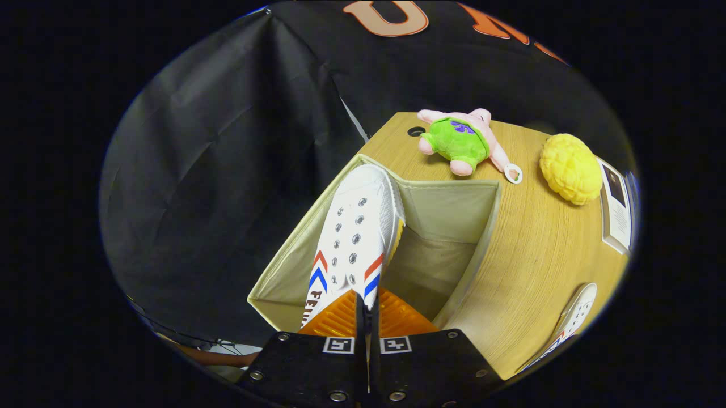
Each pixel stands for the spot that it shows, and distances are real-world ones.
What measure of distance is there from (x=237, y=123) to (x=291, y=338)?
0.781 meters

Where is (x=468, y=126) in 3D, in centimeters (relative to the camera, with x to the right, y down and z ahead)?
(22.0, -21.5, 32.4)

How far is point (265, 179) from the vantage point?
0.683 meters

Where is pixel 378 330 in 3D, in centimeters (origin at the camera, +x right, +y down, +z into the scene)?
(0.6, 7.3, 8.1)

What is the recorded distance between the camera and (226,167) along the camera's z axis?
54.3cm

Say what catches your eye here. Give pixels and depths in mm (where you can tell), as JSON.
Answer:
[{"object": "bumpy yellow ball", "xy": [569, 169]}, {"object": "white canvas shoe", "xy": [357, 227]}, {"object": "pink plush toy", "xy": [462, 140], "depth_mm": 334}, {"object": "light wooden table", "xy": [527, 272]}, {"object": "open storage box", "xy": [488, 227]}]

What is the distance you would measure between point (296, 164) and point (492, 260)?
0.808m

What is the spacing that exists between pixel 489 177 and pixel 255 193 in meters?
0.815

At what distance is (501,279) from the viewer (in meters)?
0.242

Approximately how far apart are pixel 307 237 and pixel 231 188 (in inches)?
23.05

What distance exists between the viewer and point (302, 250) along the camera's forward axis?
0.840ft

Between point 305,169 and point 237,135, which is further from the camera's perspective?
point 305,169

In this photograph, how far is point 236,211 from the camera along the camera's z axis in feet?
2.076

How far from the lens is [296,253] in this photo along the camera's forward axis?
0.251m

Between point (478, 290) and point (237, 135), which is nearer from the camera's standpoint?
point (478, 290)

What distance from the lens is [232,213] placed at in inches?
24.45

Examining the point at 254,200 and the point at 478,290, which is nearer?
the point at 478,290

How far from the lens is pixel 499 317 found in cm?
20.0
